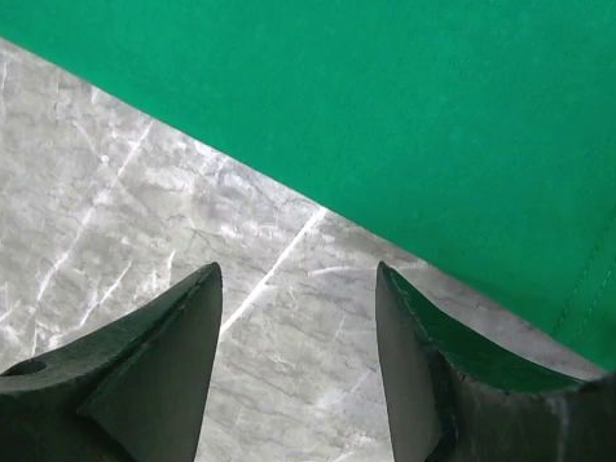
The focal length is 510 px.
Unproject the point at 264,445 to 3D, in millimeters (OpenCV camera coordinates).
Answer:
(-19, 95, 227)

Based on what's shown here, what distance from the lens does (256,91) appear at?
7.01 inches

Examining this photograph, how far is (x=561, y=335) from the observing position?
0.154 m

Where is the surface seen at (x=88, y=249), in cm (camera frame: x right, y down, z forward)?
(-10.3, 0.8, 24.1)

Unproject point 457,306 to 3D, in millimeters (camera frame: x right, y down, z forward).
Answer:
(50, 25, 172)

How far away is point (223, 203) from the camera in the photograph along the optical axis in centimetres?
20.1

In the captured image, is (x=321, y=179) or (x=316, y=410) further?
(x=316, y=410)

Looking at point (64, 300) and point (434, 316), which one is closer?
point (434, 316)

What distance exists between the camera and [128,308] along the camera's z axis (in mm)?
240

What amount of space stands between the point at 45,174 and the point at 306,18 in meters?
0.151

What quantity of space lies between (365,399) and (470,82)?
4.82 inches

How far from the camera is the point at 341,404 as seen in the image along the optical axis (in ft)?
0.667

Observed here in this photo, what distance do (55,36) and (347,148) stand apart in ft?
0.452

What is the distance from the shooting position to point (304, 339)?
0.664ft

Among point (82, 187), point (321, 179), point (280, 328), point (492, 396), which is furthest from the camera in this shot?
point (82, 187)

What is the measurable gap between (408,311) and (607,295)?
0.254ft

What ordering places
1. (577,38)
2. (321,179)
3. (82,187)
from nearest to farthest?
(577,38), (321,179), (82,187)

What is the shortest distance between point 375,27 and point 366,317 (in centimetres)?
10.0

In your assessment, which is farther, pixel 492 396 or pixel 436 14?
pixel 436 14

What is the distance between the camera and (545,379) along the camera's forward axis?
0.225ft

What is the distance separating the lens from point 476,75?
14.7cm

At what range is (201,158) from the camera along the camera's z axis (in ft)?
0.655

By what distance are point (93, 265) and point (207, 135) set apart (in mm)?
97
